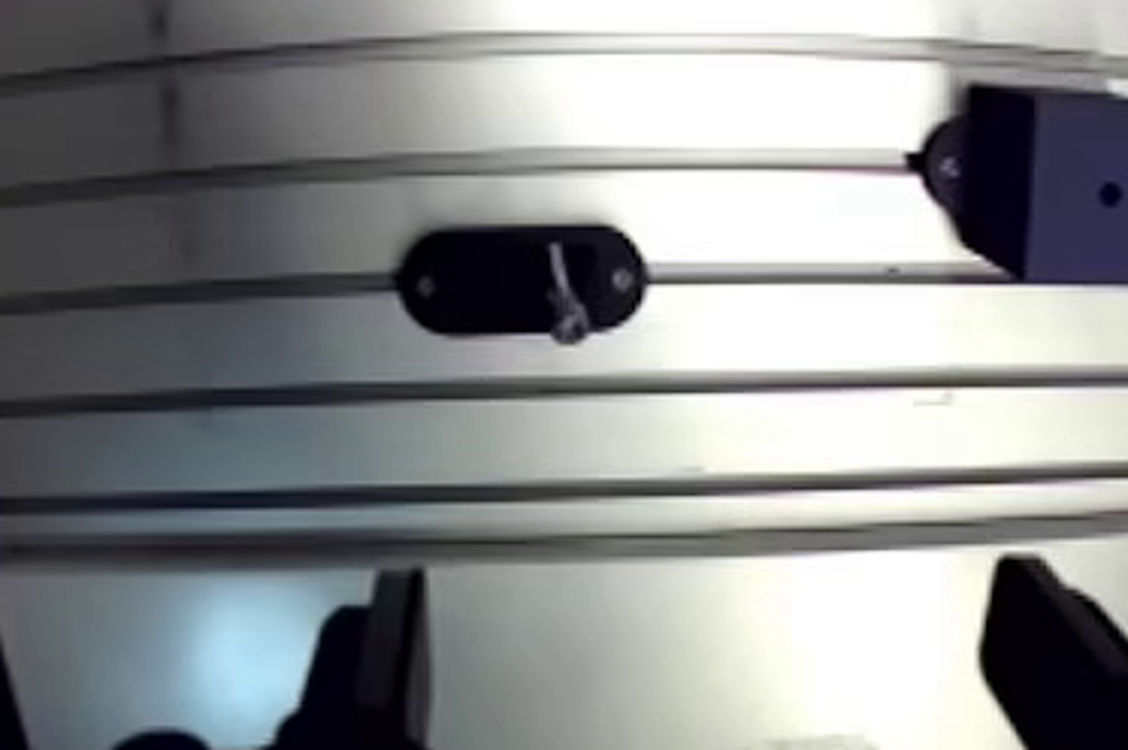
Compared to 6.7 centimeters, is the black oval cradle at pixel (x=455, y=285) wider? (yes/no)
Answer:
No
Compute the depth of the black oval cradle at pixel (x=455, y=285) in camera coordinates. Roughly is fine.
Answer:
It's 48 centimeters away.
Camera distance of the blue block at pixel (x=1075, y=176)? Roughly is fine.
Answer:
Estimated at 41 centimeters.
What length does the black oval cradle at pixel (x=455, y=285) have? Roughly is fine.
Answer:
It comes to about 11 centimeters.
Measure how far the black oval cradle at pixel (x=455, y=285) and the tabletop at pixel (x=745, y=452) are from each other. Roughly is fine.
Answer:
It's about 15 centimeters.
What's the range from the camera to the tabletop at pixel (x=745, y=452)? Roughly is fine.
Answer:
I'd say 53 centimeters.
